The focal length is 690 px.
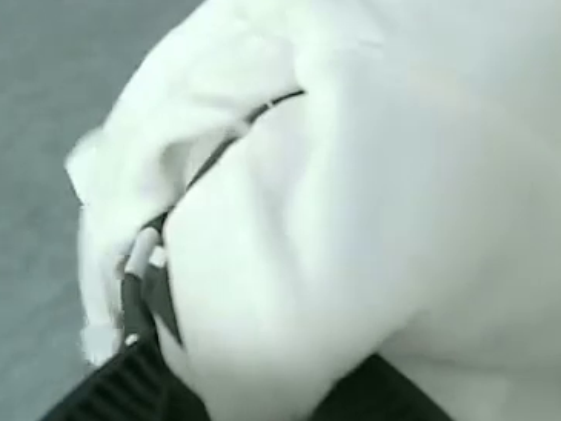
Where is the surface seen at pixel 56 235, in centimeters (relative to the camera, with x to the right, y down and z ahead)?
(-12.4, 1.4, 38.4)

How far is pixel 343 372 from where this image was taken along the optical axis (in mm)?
105

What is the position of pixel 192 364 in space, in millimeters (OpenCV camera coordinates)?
(-14, 24, 109)

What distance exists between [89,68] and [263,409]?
0.335 metres

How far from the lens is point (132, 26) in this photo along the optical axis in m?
0.399

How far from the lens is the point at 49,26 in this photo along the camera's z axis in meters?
0.416

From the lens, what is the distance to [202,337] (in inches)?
4.28

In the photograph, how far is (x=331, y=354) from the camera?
0.334ft

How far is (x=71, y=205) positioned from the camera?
1.261 feet

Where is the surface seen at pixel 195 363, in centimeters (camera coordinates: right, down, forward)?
(-1.3, 2.4, 10.9)

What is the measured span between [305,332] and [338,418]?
0.52 inches

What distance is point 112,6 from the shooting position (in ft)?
1.331

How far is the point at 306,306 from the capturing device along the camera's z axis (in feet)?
0.333

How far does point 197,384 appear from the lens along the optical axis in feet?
0.357
